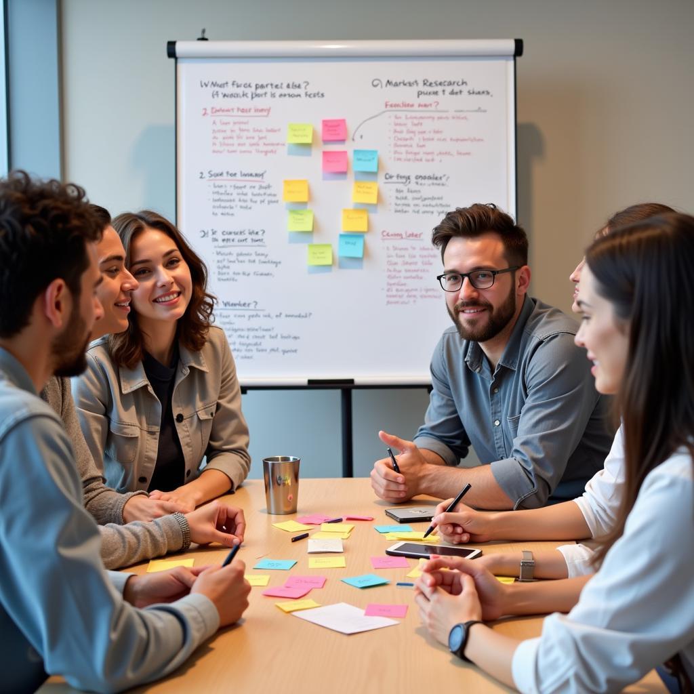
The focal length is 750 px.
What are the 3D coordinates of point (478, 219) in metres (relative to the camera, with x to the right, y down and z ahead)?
(0.40, -0.38, 2.26)

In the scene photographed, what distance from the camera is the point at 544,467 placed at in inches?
74.0

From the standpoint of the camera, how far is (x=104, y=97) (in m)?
3.52

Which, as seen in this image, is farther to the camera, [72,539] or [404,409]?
[404,409]

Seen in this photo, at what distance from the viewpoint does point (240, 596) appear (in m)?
1.19

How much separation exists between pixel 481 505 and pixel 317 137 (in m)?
1.91

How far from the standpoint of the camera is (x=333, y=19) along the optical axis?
11.3ft

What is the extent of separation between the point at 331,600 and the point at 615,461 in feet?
2.21

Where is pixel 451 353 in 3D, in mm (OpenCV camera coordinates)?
(324, 20, 2334)

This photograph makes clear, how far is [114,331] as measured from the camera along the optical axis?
75.2 inches

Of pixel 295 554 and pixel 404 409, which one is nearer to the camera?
pixel 295 554

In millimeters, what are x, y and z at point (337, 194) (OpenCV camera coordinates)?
(-42, -646, 3201)

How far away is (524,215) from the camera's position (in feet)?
11.5

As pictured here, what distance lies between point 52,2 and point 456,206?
207 centimetres

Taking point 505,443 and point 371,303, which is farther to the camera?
point 371,303

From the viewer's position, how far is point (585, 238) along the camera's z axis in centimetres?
351

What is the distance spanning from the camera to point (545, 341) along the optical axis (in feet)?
6.67

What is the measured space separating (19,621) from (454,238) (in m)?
1.71

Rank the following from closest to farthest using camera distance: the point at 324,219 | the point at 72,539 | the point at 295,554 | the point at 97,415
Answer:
1. the point at 72,539
2. the point at 295,554
3. the point at 97,415
4. the point at 324,219

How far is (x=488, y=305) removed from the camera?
2205mm

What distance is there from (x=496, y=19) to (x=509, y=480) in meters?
2.44

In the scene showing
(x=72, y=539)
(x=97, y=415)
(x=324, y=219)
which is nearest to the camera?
(x=72, y=539)

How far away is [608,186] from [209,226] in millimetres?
1833
